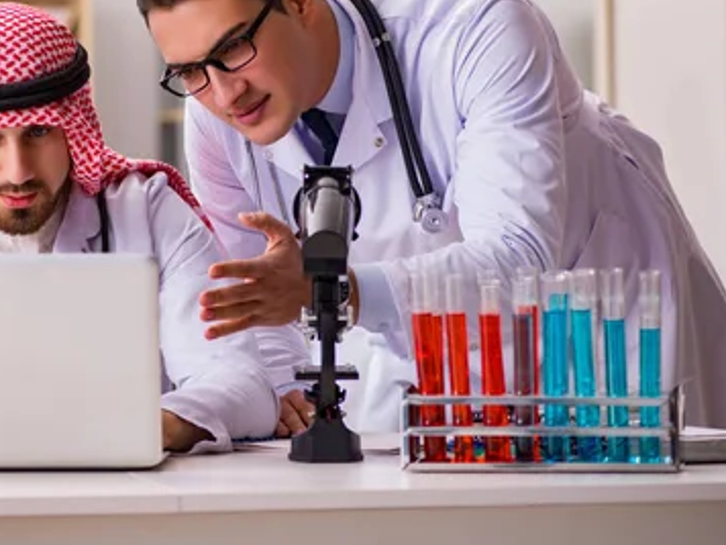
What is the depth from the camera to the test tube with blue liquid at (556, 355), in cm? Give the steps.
Edges: (555, 272), (556, 461)
True span across the line of sight ~ 19.1 cm
Span in the image = sqrt((556 - 555)**2 + (461 - 272)**2) = 189 px
Focal length ~ 2540 px
Distance = focal length * true span / span in the image = 2540 * 19.1 / 189 = 256.7 cm
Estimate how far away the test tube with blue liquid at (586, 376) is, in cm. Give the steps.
Edges: (581, 269), (587, 461)
True span across the line of sight ~ 19.4 cm
Span in the image = sqrt((587 - 581)**2 + (461 - 269)**2) = 192 px
Distance = focal length * true span / span in the image = 2540 * 19.4 / 192 = 256.6 cm
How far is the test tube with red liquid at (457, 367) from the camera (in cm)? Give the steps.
Edges: (453, 274), (465, 461)
True span across the line of sight ~ 18.9 cm
Span in the image = sqrt((465 - 453)**2 + (461 - 274)**2) = 187 px
Distance = focal length * true span / span in the image = 2540 * 18.9 / 187 = 256.7 cm
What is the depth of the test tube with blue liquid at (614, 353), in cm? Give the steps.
Edges: (612, 268), (619, 461)
True span across the line of sight ~ 19.5 cm
Span in the image = sqrt((619 - 612)**2 + (461 - 268)**2) = 193 px
Distance = focal length * true span / span in the image = 2540 * 19.5 / 193 = 256.6 cm
